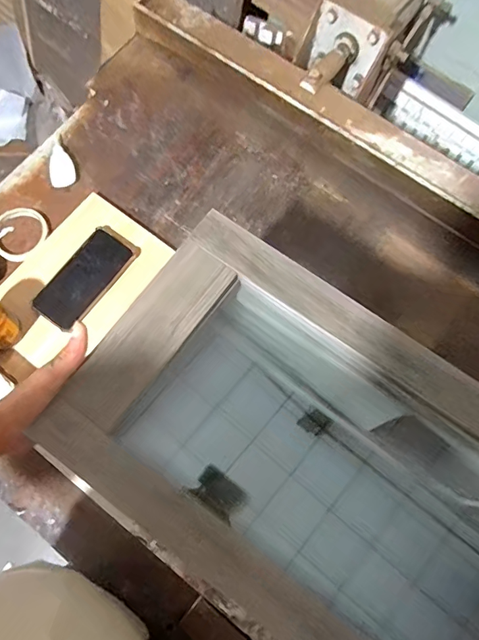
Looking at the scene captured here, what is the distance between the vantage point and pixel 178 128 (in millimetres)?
808

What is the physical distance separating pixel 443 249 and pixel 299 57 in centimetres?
46.9

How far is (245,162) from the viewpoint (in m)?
0.789

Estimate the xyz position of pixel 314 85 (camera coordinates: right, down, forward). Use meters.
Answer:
(0.125, -0.399, 0.807)

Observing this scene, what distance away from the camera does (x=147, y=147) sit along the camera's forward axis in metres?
0.791

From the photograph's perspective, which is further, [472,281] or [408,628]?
[472,281]

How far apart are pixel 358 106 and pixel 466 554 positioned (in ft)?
2.303

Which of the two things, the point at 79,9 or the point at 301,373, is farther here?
the point at 79,9

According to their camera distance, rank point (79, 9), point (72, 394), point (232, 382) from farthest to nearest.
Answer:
point (79, 9) > point (232, 382) > point (72, 394)

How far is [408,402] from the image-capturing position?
18.08 inches

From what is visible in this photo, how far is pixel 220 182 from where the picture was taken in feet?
2.538

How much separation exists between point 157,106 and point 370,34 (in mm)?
384

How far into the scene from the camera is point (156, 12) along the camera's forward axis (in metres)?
0.865

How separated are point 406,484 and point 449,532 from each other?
5.9 centimetres

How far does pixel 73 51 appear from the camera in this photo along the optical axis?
1.629m

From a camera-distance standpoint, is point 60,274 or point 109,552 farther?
point 60,274

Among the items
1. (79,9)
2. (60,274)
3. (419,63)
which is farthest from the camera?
(79,9)

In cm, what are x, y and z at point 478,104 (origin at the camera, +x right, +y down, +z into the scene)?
(55.4, -49.8, 112.0)

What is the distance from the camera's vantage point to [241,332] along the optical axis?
0.541 meters

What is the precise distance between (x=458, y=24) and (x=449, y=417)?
3.205ft

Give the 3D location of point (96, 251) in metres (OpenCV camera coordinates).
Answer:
(-0.226, -0.106, 0.694)

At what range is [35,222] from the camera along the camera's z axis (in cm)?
72.2

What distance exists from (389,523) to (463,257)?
448mm
